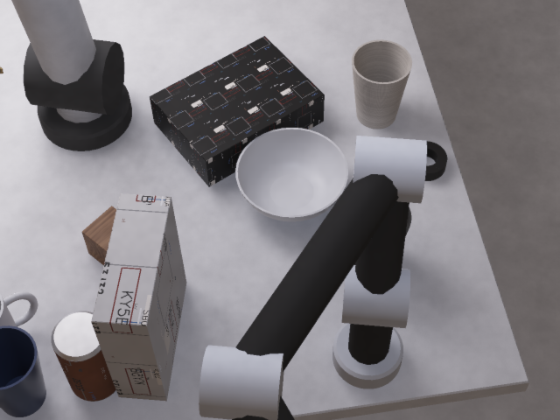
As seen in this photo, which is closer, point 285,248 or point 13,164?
point 285,248

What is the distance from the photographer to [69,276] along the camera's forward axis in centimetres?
130.0

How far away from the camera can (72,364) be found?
1.104 meters

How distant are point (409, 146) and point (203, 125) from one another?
1.518 feet

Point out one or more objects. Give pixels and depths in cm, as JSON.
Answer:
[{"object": "cup", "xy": [15, 367], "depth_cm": 119.6}, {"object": "can", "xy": [81, 357], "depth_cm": 109.6}]

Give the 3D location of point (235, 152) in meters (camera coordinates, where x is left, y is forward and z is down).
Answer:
(0.063, 1.363, -0.082)

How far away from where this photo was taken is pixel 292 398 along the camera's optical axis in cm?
119.3

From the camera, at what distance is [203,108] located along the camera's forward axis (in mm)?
1389

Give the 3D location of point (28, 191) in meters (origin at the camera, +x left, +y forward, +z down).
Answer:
(0.366, 1.384, -0.027)

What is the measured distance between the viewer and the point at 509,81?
2300 mm

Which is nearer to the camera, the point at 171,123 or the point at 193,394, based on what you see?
the point at 193,394

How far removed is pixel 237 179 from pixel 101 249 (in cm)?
21.0

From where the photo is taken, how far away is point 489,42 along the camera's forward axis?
2.377 meters

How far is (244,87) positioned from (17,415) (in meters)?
0.565

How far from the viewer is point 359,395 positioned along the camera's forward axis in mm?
1194

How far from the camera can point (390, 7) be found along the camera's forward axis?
1.594 meters

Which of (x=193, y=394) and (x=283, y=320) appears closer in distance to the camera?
(x=283, y=320)

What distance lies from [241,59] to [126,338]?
0.548 meters
